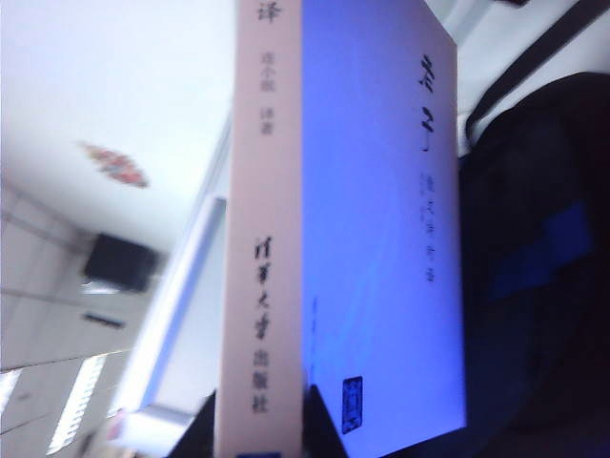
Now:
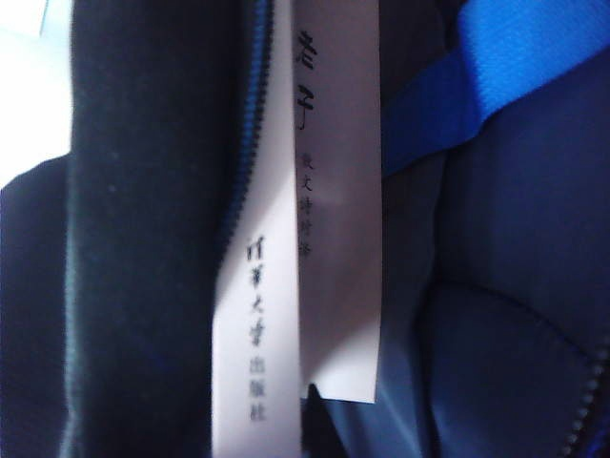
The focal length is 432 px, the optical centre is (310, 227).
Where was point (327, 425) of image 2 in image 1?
on the gripper
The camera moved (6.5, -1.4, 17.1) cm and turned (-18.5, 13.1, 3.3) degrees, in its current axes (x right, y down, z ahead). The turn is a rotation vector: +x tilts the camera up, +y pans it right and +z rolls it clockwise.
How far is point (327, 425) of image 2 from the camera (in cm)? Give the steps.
Match in image 1: it moves with the camera, so can't triangulate
Depth by eye ≈ 8.4 cm
